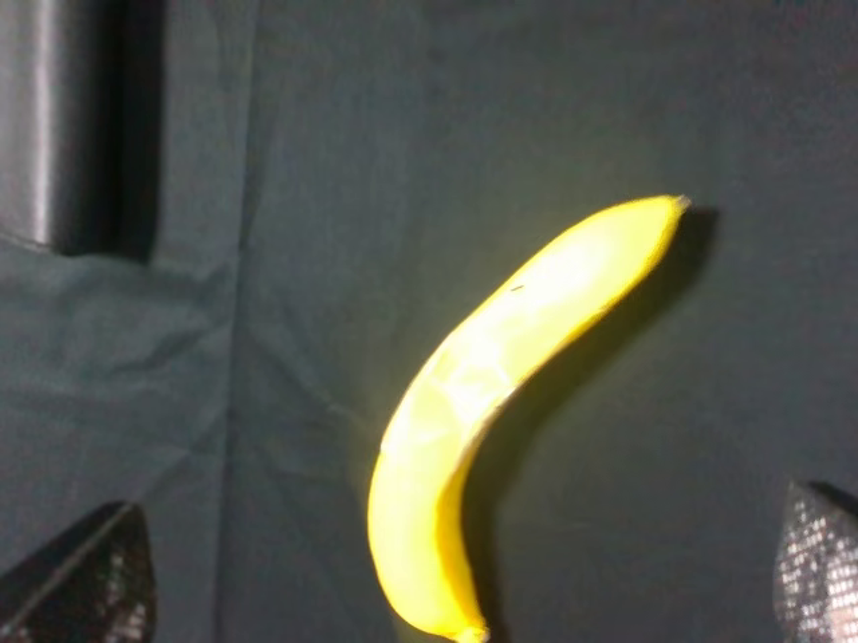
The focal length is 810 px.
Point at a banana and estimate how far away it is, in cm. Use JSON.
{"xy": [585, 271], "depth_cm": 28.6}
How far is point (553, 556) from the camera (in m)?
0.326
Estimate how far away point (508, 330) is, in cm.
29.6
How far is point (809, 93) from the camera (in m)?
0.284
